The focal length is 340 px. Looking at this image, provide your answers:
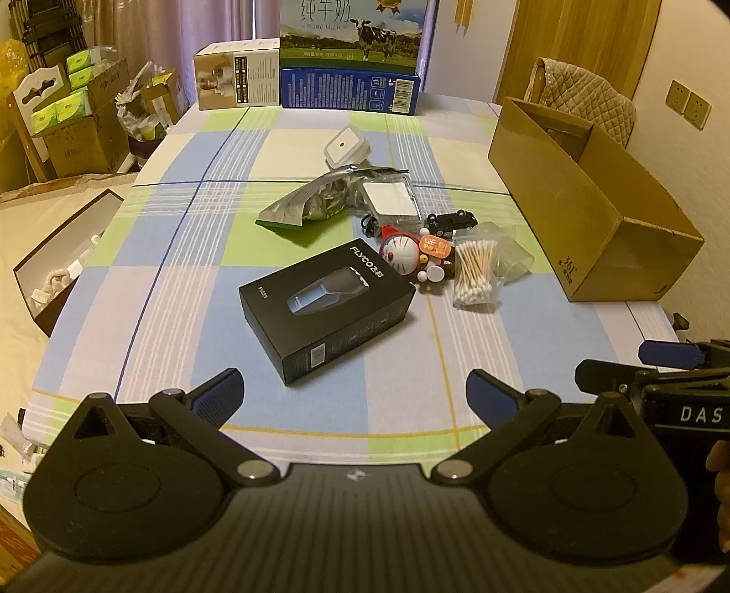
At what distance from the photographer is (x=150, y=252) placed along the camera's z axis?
36.1 cm

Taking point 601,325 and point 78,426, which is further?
point 601,325

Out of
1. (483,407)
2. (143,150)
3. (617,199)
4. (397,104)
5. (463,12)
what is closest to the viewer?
(483,407)

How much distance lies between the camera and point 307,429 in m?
0.252

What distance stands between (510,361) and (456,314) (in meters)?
0.073

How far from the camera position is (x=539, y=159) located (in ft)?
1.314

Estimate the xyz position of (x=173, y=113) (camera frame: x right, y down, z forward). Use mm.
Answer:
(-667, -642, 997)

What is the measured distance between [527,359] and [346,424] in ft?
0.621

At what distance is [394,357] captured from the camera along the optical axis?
298 millimetres

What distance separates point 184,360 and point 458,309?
0.272 metres

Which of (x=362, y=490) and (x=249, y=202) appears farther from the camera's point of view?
(x=249, y=202)

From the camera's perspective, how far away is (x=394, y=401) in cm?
27.2

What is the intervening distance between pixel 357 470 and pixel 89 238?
948 millimetres

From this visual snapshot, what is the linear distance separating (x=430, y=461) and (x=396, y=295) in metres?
0.140

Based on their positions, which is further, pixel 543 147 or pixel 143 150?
pixel 143 150

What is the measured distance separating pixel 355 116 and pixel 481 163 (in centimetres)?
27.2

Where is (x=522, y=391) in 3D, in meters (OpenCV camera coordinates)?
(0.156, 0.095, 0.281)

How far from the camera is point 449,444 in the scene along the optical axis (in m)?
0.248

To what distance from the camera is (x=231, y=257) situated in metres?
0.365

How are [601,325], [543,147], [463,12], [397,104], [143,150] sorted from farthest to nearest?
1. [143,150]
2. [463,12]
3. [397,104]
4. [543,147]
5. [601,325]

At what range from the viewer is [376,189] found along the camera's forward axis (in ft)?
1.283

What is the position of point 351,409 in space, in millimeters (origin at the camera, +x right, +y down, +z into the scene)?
(-3, 98, 265)

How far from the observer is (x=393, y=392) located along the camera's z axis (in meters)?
0.277
